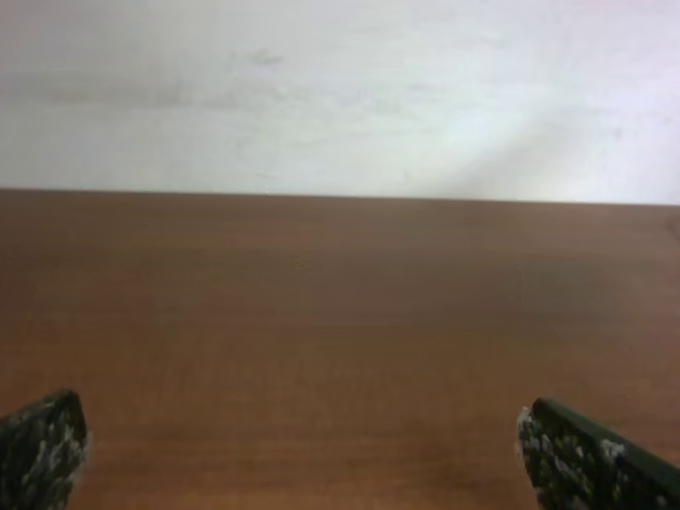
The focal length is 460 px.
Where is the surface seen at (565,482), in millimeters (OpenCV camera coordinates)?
(41, 42, 86)

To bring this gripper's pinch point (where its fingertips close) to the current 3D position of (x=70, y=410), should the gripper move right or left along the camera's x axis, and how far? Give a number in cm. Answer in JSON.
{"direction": "left", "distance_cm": 4.6}

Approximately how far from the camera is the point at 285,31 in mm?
523

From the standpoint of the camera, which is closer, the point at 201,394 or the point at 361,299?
the point at 201,394

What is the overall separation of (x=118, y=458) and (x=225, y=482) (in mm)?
68

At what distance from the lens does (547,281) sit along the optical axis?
471 millimetres

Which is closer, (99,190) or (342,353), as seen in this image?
(342,353)

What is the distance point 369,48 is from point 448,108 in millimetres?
123

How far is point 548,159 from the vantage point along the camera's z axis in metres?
0.621

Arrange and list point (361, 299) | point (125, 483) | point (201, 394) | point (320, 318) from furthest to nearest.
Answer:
point (361, 299)
point (320, 318)
point (201, 394)
point (125, 483)

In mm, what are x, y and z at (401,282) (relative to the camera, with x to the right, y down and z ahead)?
(59, 27, 452)

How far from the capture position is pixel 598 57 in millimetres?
559

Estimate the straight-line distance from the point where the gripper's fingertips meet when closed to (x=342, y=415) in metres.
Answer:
0.225

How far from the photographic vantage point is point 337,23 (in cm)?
52.3

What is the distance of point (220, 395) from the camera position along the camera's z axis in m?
0.314

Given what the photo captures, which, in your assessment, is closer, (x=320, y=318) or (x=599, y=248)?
(x=320, y=318)

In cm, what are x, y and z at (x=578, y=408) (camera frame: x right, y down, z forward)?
(16.5, 10.7, 32.7)

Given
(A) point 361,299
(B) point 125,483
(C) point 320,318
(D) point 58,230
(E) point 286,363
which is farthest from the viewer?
(D) point 58,230

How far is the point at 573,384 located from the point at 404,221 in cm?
27.7

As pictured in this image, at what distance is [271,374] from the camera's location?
335 millimetres

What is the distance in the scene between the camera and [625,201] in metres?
0.659

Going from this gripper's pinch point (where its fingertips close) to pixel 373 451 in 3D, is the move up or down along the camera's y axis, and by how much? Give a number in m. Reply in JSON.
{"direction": "down", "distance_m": 0.088}

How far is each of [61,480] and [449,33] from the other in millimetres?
570

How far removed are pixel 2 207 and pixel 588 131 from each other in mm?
744

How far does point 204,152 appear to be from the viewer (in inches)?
23.12

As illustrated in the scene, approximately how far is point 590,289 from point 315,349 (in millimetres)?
284

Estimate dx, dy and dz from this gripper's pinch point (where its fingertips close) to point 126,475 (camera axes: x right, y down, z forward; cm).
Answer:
(-11.7, 9.4, 16.3)
